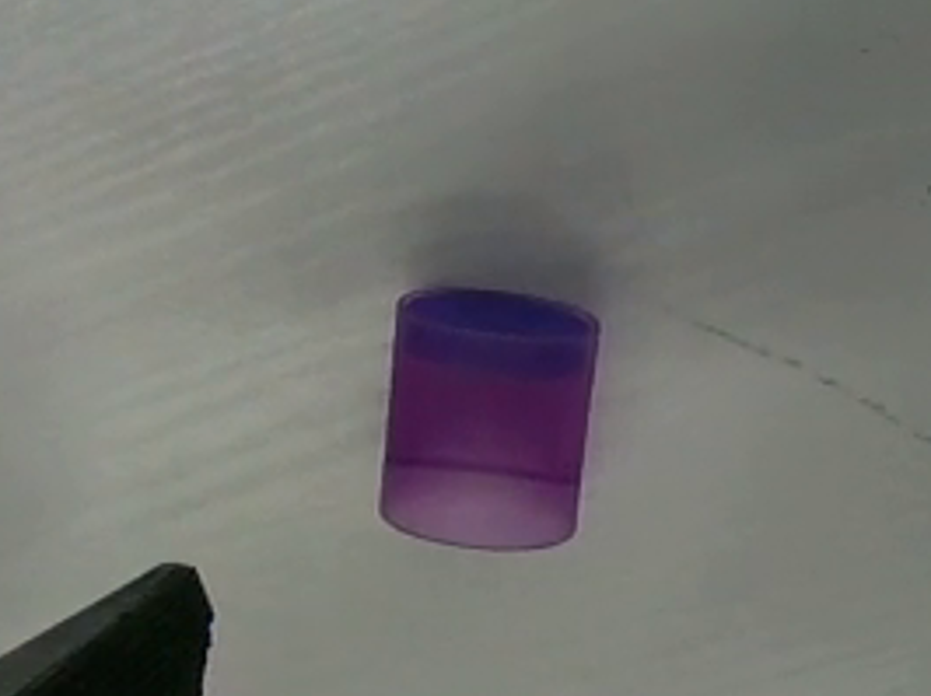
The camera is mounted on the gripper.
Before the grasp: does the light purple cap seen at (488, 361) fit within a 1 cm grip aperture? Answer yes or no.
no
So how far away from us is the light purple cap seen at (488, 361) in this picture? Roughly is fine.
It's about 17 cm away.
